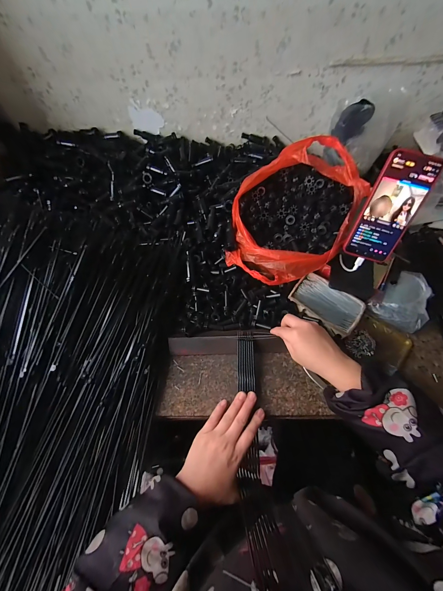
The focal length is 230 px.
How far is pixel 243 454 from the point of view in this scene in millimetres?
341

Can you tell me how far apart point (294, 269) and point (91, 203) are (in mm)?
514

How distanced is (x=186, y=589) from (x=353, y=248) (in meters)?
0.495

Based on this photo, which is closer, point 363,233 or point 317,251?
point 363,233

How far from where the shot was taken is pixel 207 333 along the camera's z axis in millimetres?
441

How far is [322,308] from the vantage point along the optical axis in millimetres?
459

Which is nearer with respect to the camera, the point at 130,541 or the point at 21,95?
the point at 130,541

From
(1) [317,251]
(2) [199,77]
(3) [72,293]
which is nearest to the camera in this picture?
(3) [72,293]

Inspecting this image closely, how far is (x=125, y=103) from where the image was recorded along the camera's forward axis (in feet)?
1.840

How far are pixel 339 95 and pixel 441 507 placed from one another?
30.08 inches

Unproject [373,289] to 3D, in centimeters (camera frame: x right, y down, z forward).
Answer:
(29.0, -1.1, 44.3)

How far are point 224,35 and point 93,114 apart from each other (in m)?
0.354

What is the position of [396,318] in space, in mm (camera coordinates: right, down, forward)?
(327, 42, 435)

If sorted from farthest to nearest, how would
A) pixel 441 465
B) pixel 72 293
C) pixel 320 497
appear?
pixel 72 293
pixel 320 497
pixel 441 465

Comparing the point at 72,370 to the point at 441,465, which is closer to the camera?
the point at 441,465

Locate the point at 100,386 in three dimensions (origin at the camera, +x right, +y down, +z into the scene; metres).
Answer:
(-0.190, 0.142, 0.364)

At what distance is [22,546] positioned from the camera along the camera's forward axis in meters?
0.292

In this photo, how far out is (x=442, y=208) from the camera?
2.063ft

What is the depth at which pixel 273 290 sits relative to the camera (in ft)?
1.551

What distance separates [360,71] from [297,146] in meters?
0.290

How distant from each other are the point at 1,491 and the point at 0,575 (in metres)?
0.089

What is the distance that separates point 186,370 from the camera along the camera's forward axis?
422 mm

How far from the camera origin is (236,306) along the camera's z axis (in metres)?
0.469
